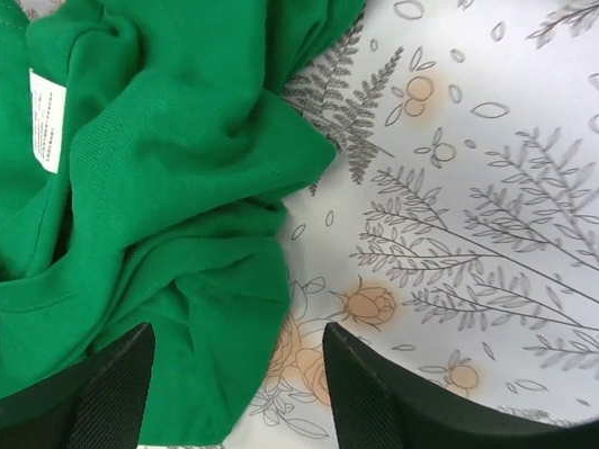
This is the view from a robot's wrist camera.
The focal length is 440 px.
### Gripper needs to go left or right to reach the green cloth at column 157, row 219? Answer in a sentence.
Relative to the end effector, the green cloth at column 157, row 219 falls on the left.

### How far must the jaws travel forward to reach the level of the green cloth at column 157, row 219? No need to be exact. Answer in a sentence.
Depth-wise, along the approach, the green cloth at column 157, row 219 lies in front of the fingers by 29 mm.

